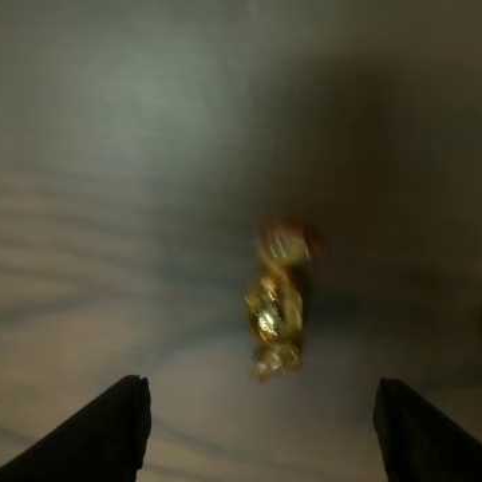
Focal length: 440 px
the gold candy @ <277, 301> offset from fingertips along pointing direction = 47 millimeters
the gold candy @ <277, 301> lateral offset relative to the gripper = 2 millimeters right
